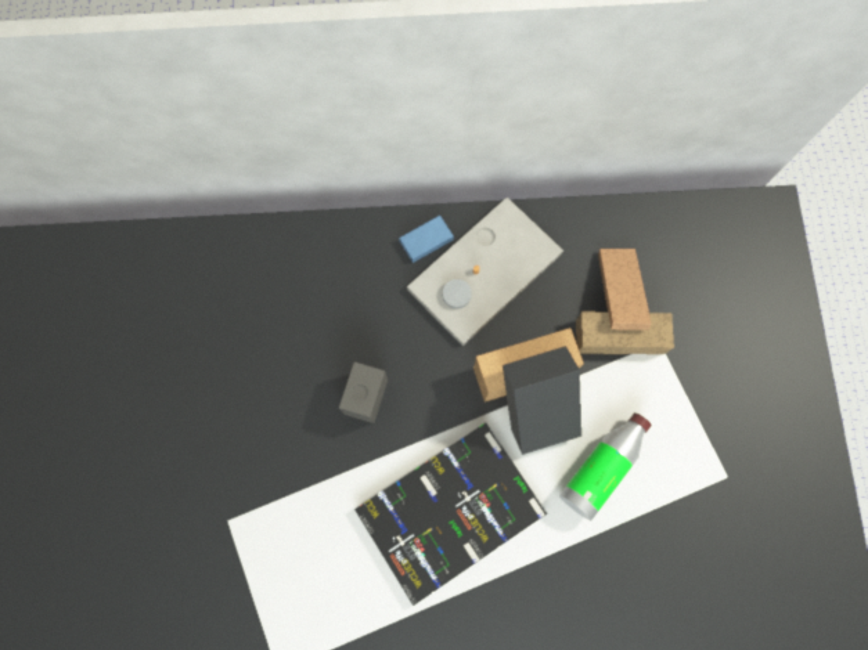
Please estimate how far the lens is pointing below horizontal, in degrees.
about 75 degrees
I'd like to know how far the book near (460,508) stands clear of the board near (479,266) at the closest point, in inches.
about 4.6 inches
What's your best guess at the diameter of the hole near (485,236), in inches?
about 1.1 inches
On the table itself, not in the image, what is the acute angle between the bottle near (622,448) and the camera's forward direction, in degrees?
about 40 degrees
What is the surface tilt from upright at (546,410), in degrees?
about 33 degrees
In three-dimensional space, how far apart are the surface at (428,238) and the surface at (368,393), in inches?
about 10.2 inches
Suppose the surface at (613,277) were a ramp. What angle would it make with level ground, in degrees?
about 23 degrees
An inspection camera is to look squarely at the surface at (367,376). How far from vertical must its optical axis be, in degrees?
about 1 degree
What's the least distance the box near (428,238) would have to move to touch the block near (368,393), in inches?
about 7.1 inches
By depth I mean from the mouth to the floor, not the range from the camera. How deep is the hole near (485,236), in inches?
about 0.2 inches
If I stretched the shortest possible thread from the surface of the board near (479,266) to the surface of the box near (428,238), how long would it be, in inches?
about 0.4 inches
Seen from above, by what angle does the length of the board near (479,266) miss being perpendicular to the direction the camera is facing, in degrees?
about 43 degrees
